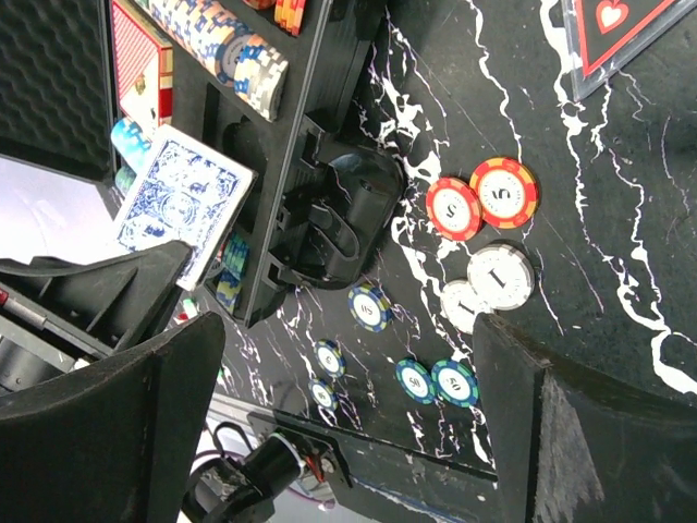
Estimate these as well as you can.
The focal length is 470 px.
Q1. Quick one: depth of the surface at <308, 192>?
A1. Roughly 32.5 cm

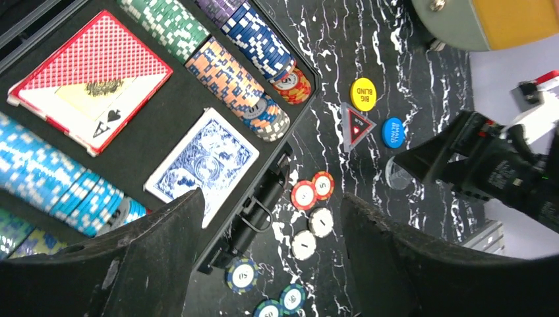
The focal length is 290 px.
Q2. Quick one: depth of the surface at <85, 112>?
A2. Roughly 20.7 cm

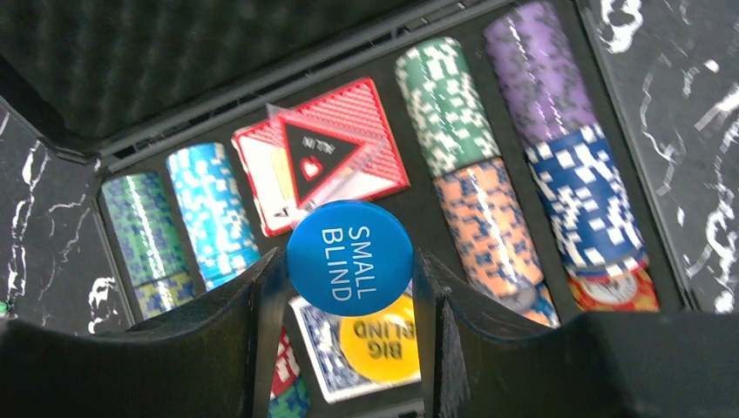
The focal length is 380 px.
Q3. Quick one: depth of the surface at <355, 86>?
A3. Roughly 21.3 cm

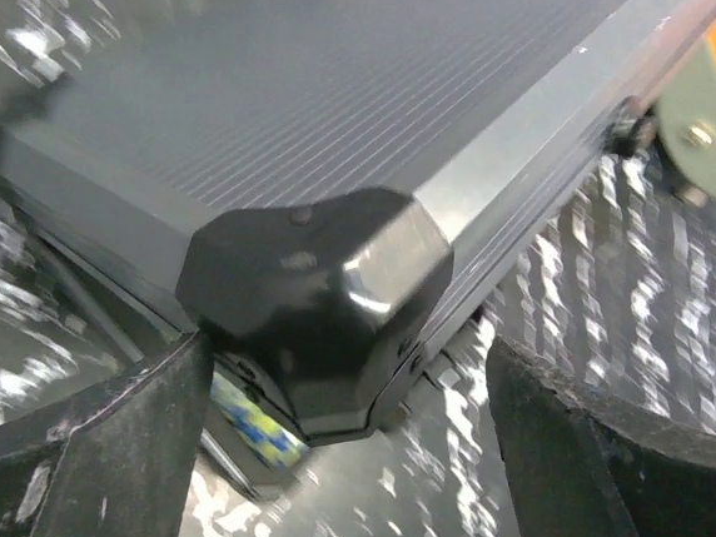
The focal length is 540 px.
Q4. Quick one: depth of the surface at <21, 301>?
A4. Roughly 29.3 cm

